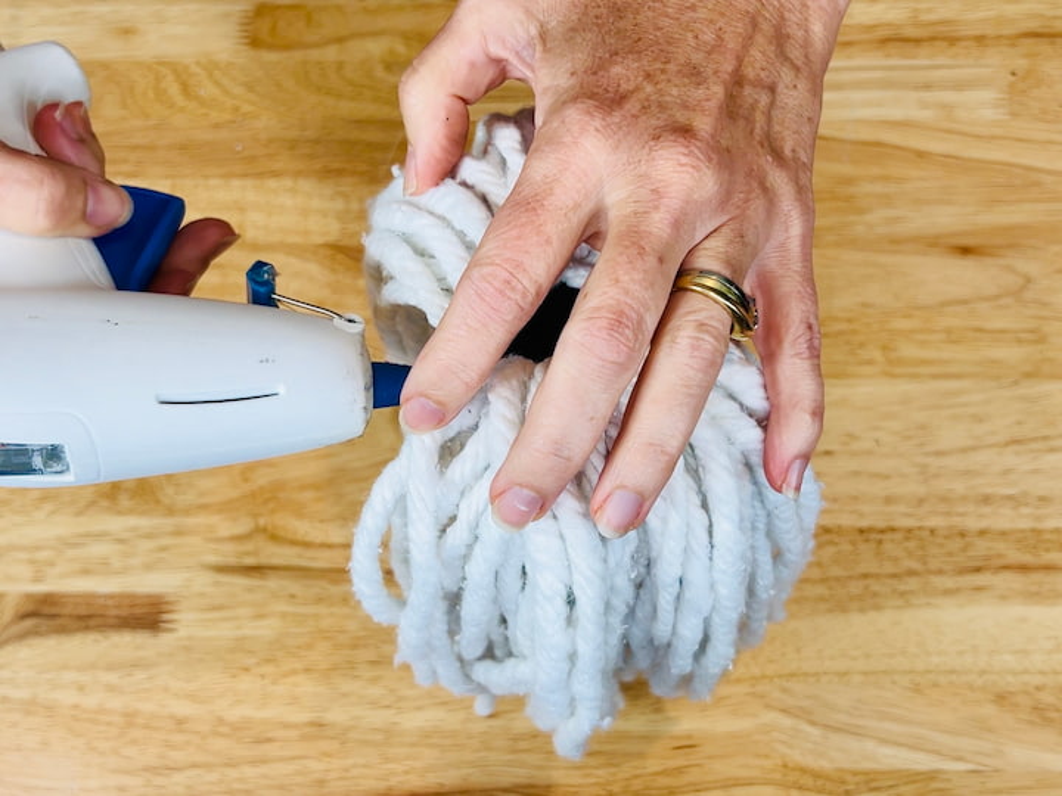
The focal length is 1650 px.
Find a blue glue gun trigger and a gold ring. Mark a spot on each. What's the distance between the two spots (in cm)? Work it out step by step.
Blue glue gun trigger: pixel (142, 238), depth ≈ 43.8 cm
Gold ring: pixel (723, 299), depth ≈ 38.9 cm
Offset across the image ≈ 15.0 cm
Depth offset = 43.8 - 38.9 = 4.9 cm
Straight-line distance = sqrt(offset across the image^2 + depth offset^2) = sqrt(15.0^2 + 4.9^2) = 15.8 cm
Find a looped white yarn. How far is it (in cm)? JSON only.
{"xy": [559, 563], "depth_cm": 38.9}
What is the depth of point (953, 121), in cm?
53.6
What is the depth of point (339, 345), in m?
0.39
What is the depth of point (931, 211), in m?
0.52
